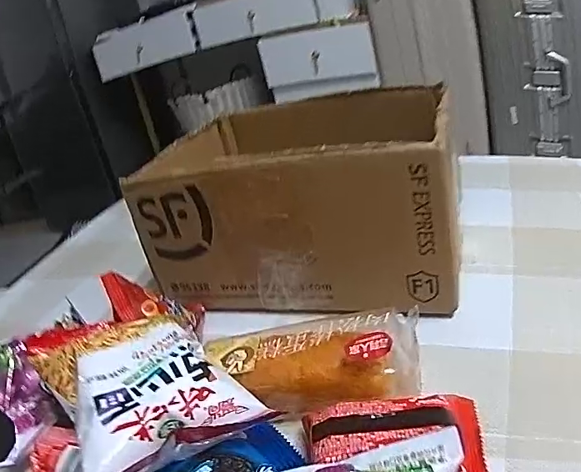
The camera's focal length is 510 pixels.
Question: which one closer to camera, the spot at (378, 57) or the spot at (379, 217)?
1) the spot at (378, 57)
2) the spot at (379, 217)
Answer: 2

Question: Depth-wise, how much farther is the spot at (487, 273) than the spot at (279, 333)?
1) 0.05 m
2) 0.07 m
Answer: 2

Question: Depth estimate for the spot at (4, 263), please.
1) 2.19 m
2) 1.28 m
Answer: 1

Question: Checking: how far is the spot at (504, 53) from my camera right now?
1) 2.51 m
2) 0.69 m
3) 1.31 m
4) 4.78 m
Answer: 3

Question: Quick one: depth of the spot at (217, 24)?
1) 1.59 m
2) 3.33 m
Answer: 1

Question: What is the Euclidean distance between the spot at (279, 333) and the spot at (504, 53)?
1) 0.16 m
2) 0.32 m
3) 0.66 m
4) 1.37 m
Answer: 4

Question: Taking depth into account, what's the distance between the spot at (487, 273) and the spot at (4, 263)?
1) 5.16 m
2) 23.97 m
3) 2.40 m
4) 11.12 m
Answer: 3

